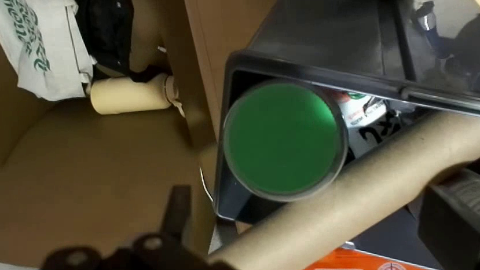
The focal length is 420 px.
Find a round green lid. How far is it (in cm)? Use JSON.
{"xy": [284, 139], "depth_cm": 23.5}
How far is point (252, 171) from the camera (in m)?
0.244
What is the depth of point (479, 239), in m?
0.125
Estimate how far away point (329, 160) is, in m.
0.232
